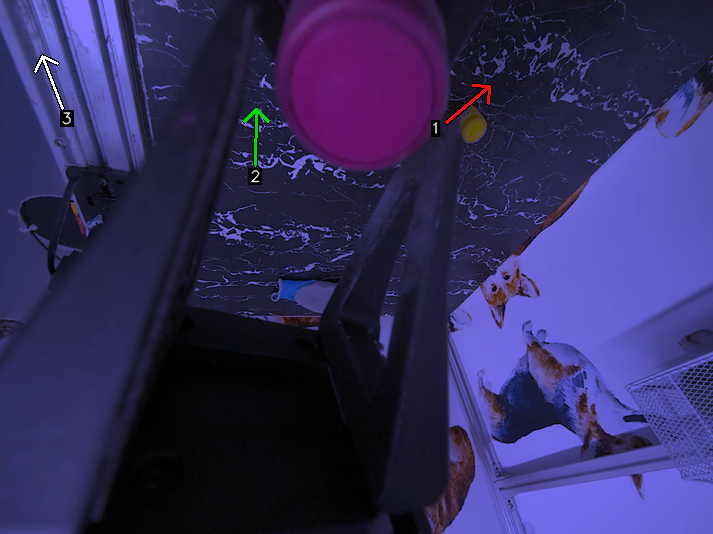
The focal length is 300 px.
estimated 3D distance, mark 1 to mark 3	480 mm
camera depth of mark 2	361 mm
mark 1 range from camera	388 mm
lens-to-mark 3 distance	295 mm
